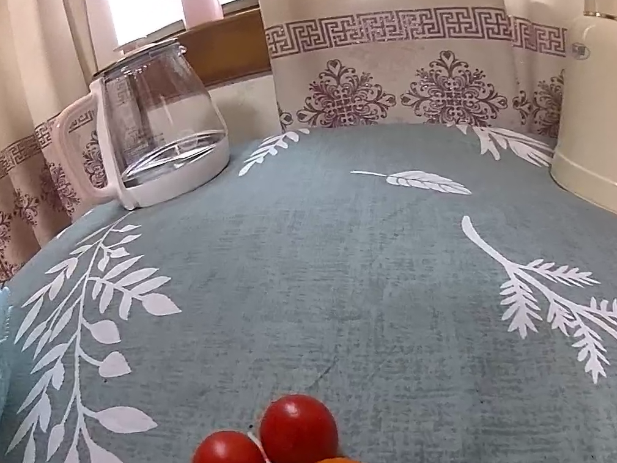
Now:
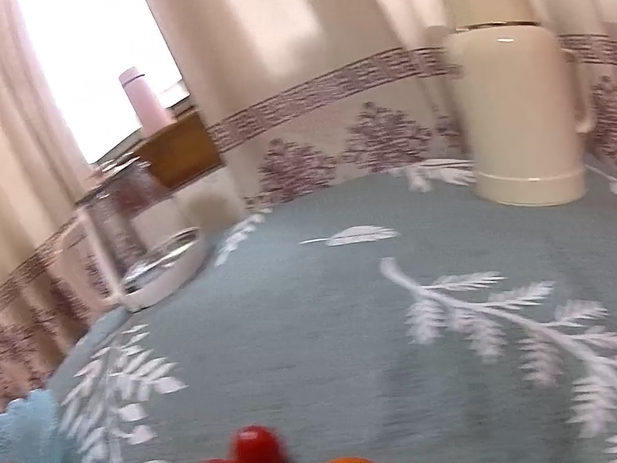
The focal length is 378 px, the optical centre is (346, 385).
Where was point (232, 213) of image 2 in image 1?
[260, 126]
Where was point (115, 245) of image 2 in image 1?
[124, 134]
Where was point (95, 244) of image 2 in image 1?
[102, 126]
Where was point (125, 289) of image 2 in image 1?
[124, 182]
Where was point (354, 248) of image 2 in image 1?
[420, 194]
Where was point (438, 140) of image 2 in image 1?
[511, 112]
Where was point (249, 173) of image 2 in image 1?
[296, 87]
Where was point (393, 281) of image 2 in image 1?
[477, 245]
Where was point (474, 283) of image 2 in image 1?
[570, 278]
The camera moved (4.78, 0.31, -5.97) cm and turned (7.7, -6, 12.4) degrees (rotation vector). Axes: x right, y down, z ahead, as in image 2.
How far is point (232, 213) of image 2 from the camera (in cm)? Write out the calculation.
Same point in image 1: (260, 126)
Lens distortion: too large to triangulate
Estimated depth ~ 62.1 cm
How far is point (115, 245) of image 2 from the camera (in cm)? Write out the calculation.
Same point in image 1: (124, 134)
Lens distortion: too large to triangulate
Estimated depth ~ 41.3 cm
